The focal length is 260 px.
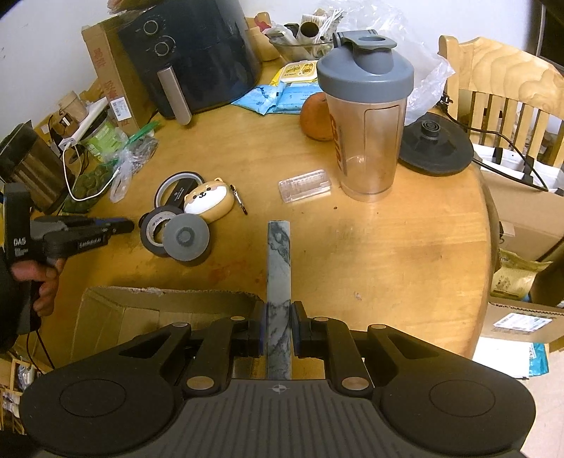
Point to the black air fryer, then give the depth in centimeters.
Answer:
[189, 56], 40.2 centimeters

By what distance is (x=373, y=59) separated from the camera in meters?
0.158

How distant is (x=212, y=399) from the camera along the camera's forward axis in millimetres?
50

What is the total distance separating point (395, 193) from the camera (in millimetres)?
316

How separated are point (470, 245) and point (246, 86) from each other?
0.522 metres

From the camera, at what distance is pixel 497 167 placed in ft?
1.102

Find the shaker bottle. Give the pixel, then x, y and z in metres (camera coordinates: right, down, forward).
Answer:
(366, 115), at (0.078, -0.114, 0.206)

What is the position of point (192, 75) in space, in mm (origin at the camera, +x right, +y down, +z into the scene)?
(-176, -347, 441)

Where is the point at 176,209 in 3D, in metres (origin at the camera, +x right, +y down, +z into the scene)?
(-0.145, -0.050, 0.353)

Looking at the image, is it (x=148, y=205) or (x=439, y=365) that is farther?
(x=148, y=205)

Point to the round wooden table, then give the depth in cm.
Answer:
[405,254], 27.4 cm

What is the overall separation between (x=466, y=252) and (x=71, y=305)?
0.607 meters

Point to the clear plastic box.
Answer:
[305,185]

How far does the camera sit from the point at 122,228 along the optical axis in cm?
30.0

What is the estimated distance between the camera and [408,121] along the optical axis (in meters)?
0.301

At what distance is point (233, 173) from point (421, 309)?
1.073ft

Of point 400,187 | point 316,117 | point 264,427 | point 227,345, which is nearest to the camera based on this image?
point 264,427

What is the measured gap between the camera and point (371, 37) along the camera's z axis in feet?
0.522

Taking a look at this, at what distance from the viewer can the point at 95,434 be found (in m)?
0.032

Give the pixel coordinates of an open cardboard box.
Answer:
(147, 310)

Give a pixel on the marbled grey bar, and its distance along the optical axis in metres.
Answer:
(278, 282), 0.125 metres

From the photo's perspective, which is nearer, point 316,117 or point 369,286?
point 369,286

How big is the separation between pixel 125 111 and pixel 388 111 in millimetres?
575
